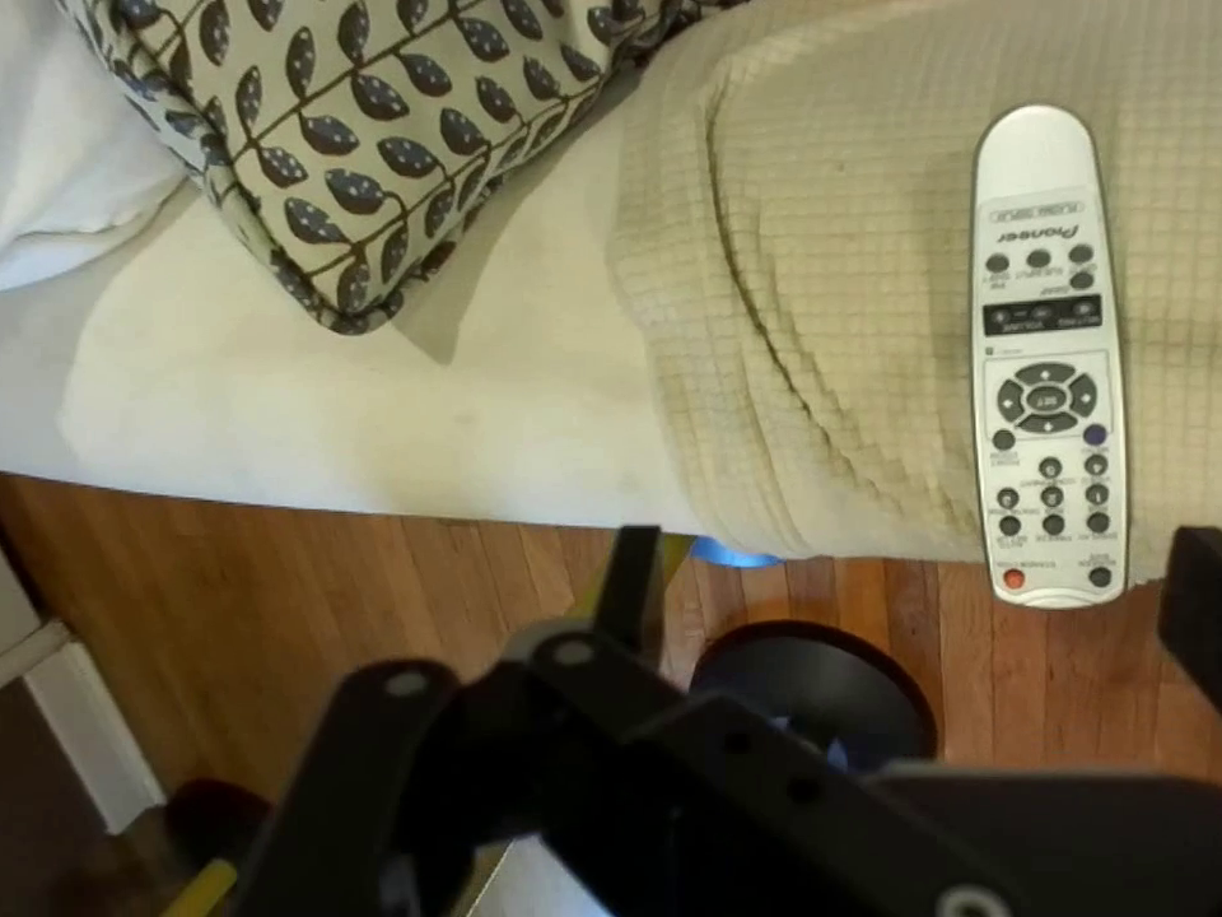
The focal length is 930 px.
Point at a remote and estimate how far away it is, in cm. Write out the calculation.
Position in the image: (1050, 422)
Edges: (1033, 105), (1058, 608)
Size in pixels = √((1058 - 1033)² + (608 - 105)²) = 504 px
Real size ≈ 16.4 cm
Depth = focal length × real size / size in pixels = 930 × 16.4 / 504 = 30.3 cm
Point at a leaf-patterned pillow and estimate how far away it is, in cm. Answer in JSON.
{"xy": [349, 116], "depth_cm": 30.7}
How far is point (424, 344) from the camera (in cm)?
38.2
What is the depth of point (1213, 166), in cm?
29.2
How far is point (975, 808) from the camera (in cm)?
9.1
